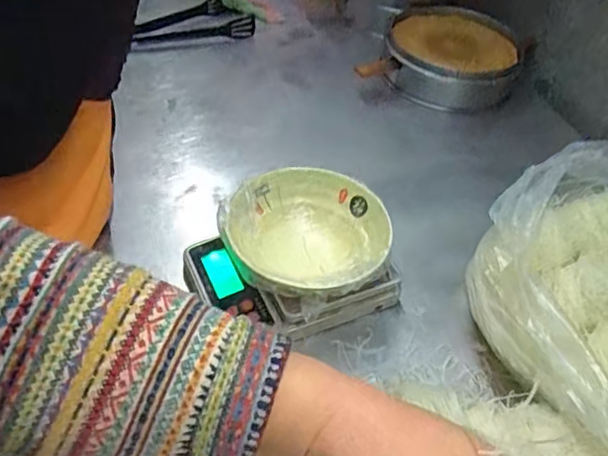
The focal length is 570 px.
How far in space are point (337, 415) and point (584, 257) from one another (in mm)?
418

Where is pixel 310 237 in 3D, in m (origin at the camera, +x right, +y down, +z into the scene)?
(0.008, 0.011, 0.659)

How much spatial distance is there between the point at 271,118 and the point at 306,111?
0.193ft

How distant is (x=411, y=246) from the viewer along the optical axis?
0.758 meters

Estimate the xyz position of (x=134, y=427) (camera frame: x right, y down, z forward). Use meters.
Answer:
(-0.077, 0.090, 0.258)

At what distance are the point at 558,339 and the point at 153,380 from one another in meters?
0.370

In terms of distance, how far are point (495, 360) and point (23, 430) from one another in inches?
19.38

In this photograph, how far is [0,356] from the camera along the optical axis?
246 millimetres

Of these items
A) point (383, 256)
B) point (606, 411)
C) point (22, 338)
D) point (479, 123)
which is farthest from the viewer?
point (479, 123)

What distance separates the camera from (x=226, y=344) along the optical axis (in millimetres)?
268

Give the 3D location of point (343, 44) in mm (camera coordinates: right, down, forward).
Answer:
(72, -336, 1043)

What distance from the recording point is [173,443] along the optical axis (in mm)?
261

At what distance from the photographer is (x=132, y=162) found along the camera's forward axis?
0.795 m

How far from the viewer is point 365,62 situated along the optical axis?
97.6 centimetres

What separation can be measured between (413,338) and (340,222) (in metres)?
0.153

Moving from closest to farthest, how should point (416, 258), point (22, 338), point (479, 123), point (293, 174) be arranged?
point (22, 338)
point (293, 174)
point (416, 258)
point (479, 123)

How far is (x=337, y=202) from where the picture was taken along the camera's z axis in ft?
2.157

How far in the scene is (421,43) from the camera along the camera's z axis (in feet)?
3.207

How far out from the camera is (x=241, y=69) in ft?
3.209

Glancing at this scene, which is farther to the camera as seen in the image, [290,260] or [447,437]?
[290,260]

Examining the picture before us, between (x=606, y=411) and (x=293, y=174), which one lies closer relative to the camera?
(x=606, y=411)

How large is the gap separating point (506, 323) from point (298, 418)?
35.6 centimetres

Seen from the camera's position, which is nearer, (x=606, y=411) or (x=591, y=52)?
(x=606, y=411)
